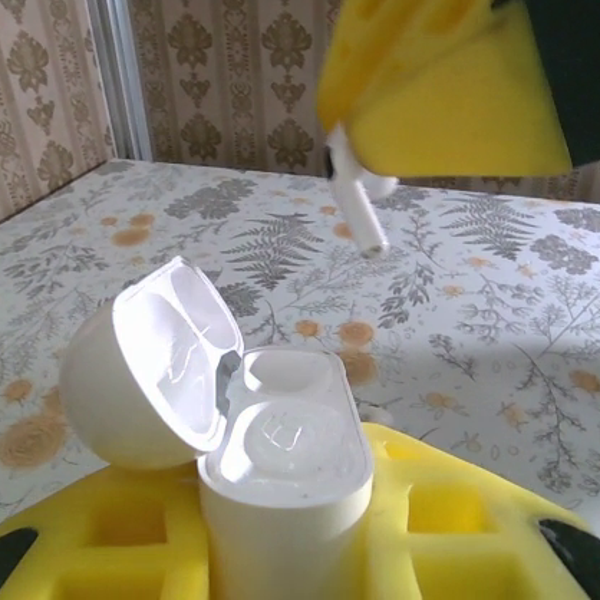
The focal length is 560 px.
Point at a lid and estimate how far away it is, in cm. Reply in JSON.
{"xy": [148, 366], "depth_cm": 6.3}
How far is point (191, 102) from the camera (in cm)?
81.1
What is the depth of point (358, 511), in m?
0.061
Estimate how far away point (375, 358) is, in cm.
41.5
